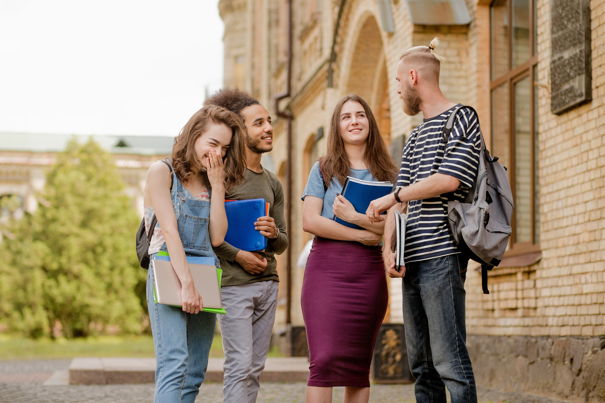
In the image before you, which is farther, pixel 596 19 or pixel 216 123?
pixel 596 19

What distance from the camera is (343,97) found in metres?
4.22

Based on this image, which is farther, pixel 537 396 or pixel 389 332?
pixel 389 332

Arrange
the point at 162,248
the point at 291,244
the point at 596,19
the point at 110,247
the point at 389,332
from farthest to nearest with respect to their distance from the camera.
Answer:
the point at 110,247
the point at 291,244
the point at 389,332
the point at 596,19
the point at 162,248

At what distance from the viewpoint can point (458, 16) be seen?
887cm

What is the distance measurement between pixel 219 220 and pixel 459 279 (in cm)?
124

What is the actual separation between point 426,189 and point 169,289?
51.9 inches

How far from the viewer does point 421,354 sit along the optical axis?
3.64 metres

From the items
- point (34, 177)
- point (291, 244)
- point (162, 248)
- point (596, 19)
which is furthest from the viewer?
point (34, 177)

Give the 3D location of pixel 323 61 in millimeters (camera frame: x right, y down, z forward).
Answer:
(434, -2911, 14734)

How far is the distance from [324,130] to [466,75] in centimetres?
527

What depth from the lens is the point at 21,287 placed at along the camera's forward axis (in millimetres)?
29062

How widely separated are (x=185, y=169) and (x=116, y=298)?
26.8m

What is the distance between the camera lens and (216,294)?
351 cm

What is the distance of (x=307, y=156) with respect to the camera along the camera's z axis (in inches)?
647

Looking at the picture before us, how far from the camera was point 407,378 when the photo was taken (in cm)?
821

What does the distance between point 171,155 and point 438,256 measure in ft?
4.71

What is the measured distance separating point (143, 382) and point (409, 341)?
6005 millimetres

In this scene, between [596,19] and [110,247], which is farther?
[110,247]

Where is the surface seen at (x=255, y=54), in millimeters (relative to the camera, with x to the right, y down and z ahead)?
(-1513, -4733, 22859)

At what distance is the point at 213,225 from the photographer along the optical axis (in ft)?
11.9

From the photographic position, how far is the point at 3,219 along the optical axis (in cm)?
4466

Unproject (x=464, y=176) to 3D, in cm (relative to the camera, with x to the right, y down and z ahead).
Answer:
(78, -12, 342)
